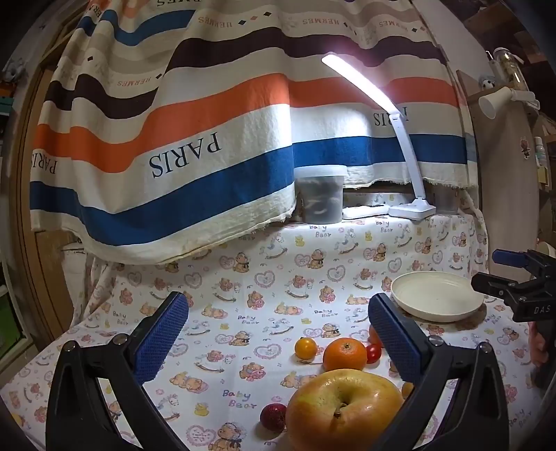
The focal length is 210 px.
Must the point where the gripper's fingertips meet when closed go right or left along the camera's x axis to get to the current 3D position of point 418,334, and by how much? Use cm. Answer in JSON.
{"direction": "right", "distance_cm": 5.6}

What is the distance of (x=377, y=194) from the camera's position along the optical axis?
48.3 centimetres

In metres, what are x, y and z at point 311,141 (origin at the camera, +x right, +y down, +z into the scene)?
(0.075, -0.194, 0.426)

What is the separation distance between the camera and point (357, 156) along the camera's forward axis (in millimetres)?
405

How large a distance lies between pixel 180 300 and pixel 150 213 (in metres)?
0.258

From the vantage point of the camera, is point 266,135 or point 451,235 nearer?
point 266,135

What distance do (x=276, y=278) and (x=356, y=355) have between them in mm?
214

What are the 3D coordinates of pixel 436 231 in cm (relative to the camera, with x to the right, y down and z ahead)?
(36.5, 0.1, 38.6)

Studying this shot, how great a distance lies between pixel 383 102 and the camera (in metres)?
0.315

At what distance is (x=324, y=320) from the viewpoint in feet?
1.043

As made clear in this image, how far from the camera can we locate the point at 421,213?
36.4 centimetres

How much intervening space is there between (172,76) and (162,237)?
26.4cm

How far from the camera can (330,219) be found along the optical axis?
15.18 inches

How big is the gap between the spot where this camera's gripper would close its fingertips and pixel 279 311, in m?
0.250

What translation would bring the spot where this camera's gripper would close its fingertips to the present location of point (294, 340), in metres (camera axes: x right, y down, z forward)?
(0.026, 0.120, 0.145)

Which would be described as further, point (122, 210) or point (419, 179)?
point (419, 179)

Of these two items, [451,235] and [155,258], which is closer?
[155,258]

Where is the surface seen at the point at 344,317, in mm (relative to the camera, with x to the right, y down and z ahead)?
(112, 142, 320)

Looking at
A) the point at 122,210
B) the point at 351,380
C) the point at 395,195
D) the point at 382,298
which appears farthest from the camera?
the point at 395,195

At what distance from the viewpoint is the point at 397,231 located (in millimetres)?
379

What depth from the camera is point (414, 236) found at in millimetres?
383

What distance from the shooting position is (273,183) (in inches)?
12.82

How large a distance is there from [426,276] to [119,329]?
0.644 meters

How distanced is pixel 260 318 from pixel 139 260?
0.221 m

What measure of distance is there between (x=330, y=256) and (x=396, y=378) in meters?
0.242

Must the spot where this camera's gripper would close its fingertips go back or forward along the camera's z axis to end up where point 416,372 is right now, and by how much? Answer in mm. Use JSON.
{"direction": "back", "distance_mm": 79}

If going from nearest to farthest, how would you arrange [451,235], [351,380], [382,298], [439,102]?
1. [382,298]
2. [351,380]
3. [439,102]
4. [451,235]
